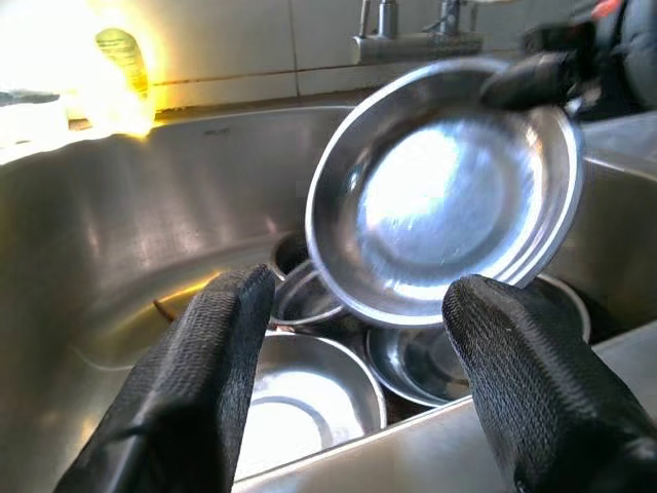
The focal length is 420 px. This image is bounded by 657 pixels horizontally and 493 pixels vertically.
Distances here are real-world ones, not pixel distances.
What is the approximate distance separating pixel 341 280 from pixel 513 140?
0.503ft

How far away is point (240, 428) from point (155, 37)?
1.746ft

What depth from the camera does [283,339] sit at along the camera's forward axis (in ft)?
1.108

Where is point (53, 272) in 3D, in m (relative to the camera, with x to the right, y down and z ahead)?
(-0.263, 0.026, 0.393)

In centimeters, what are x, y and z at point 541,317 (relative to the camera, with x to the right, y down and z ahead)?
(3.7, 1.3, 7.2)

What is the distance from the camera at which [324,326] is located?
0.334 meters

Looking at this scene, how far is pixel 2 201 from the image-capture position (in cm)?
34.7

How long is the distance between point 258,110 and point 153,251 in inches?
8.42

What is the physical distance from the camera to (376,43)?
0.459 m

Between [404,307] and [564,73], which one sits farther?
[404,307]

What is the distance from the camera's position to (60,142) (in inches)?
16.58

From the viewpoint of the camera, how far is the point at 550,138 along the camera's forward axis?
247mm

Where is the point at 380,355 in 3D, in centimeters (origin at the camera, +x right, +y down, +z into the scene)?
(3.8, 8.6, 32.1)

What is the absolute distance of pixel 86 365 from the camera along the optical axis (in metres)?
0.392

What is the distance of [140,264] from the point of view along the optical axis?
48.9 cm

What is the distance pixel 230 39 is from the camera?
20.24 inches

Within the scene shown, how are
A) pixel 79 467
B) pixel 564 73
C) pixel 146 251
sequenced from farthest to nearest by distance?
1. pixel 146 251
2. pixel 564 73
3. pixel 79 467

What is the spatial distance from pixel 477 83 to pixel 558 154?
0.254 ft

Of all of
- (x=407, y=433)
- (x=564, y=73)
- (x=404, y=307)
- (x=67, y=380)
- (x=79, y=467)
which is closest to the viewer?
(x=79, y=467)

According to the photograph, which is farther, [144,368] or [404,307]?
[404,307]

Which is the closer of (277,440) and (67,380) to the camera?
(277,440)

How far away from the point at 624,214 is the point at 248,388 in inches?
11.07
